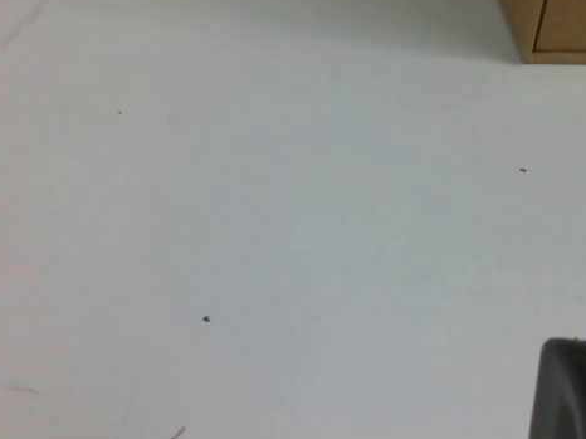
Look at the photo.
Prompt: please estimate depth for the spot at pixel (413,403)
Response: 10.1 in

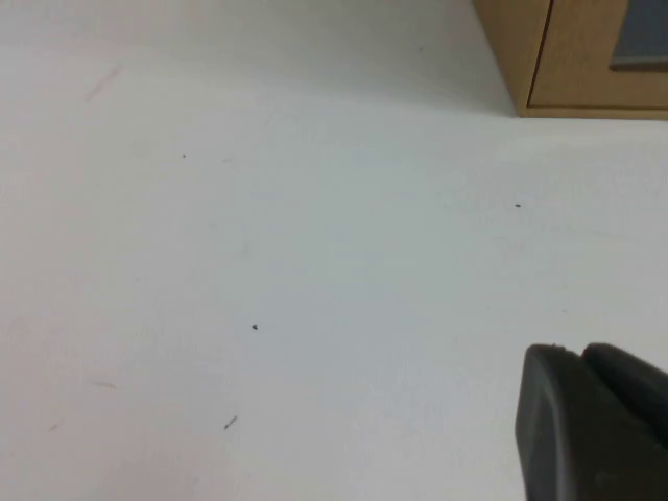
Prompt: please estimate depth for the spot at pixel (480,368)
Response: 10.4 in

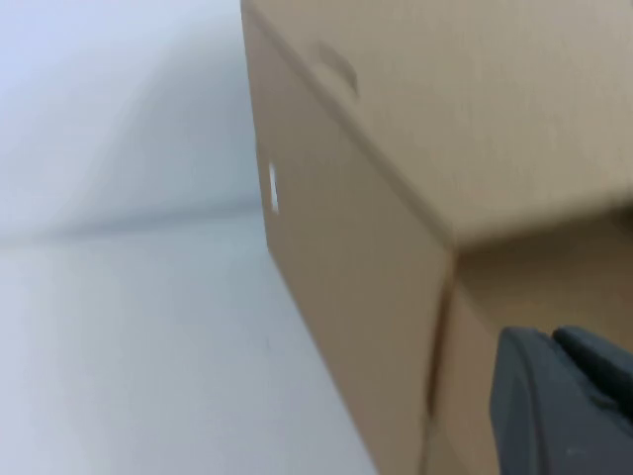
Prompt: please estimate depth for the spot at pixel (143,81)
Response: 24.1 in

